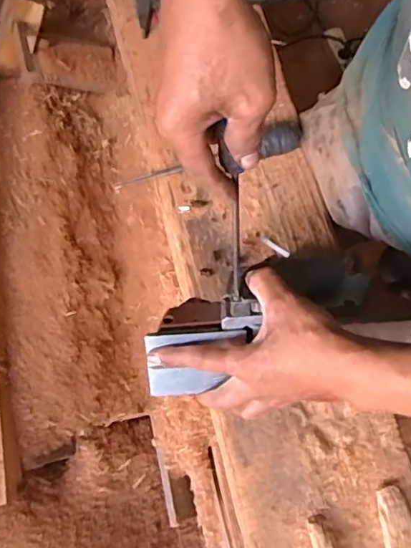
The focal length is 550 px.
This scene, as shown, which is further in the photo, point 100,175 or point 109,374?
point 100,175

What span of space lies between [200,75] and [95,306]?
0.544m

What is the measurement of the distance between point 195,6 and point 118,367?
24.01 inches

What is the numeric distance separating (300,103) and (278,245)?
3.581 feet

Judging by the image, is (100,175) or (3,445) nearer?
(3,445)

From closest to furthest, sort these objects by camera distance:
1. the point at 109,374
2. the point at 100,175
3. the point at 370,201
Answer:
the point at 370,201 → the point at 109,374 → the point at 100,175

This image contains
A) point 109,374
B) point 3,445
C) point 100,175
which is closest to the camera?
point 3,445

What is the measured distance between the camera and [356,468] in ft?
1.964

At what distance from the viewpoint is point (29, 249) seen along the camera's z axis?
0.824 m

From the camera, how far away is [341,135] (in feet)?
1.862

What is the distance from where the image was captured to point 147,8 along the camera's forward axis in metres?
0.745

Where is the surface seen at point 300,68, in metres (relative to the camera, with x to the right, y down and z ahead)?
(0.281, -0.606, 1.580)

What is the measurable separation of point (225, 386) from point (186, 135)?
25.3cm

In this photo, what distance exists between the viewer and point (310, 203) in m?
0.677

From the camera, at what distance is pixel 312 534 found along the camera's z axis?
22.76 inches

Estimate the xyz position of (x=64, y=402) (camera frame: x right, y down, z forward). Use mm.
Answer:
(-191, 175, 769)

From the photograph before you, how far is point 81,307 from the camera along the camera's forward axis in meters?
0.795

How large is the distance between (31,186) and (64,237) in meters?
0.096

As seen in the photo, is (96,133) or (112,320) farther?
(96,133)

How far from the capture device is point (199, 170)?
1.248 feet

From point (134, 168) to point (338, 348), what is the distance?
1.895ft

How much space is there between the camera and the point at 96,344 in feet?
2.647

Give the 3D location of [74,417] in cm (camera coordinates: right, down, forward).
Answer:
(-17.9, 19.7, 77.5)
